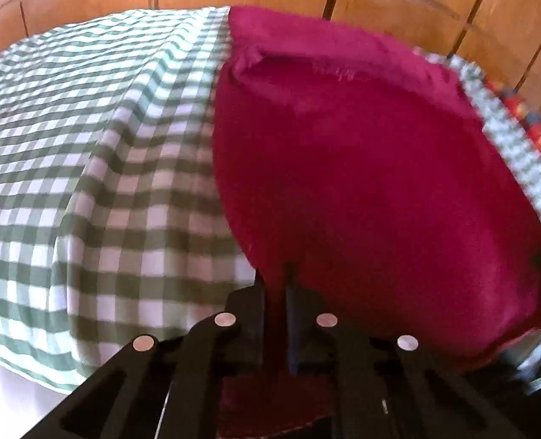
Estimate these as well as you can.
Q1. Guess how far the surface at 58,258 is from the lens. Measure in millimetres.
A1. Around 119 millimetres

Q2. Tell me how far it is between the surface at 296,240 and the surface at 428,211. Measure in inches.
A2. Around 4.1 inches

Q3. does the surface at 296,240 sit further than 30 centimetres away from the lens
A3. No

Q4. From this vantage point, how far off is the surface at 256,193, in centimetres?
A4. Around 15.6 centimetres

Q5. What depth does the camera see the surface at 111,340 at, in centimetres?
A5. Around 11.0 centimetres

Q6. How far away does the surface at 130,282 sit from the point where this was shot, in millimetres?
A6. Around 127 millimetres

